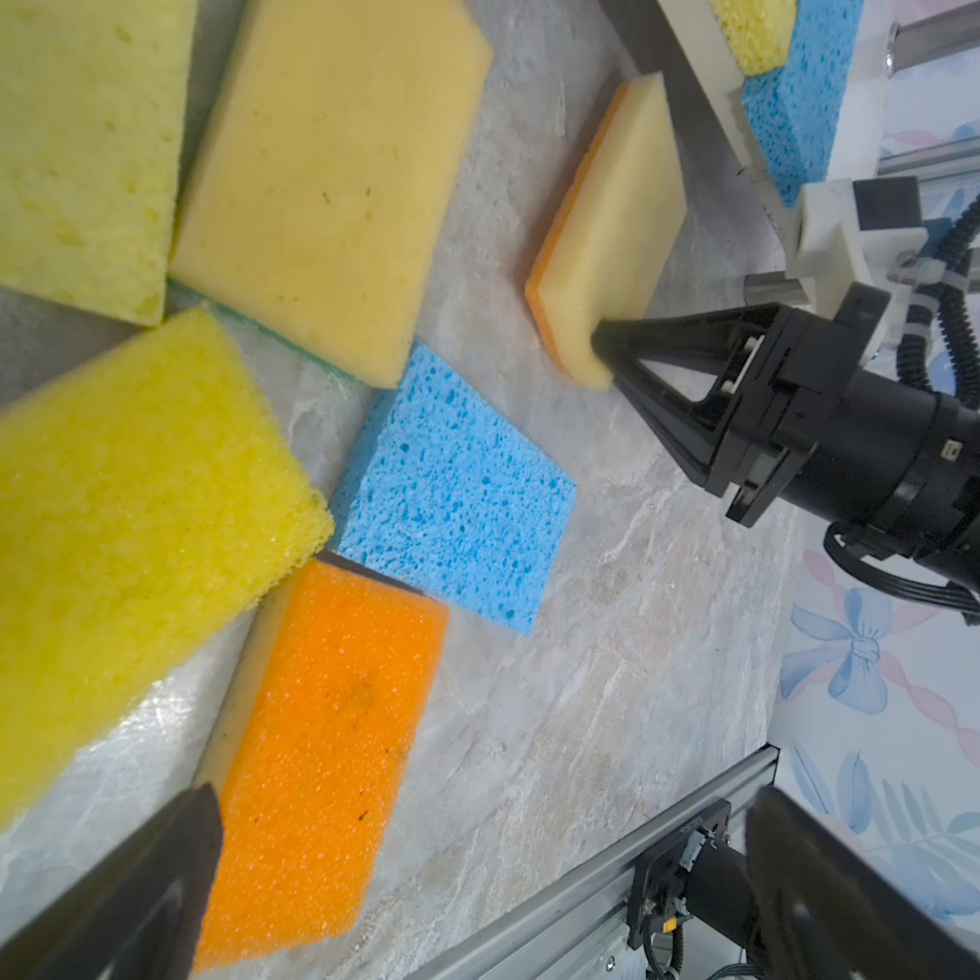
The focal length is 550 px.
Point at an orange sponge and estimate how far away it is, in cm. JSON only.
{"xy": [327, 699], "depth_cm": 17.7}
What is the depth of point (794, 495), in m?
0.225
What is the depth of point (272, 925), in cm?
17.4
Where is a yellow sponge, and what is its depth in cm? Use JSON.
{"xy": [316, 202], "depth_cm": 15.0}
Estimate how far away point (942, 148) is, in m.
0.680
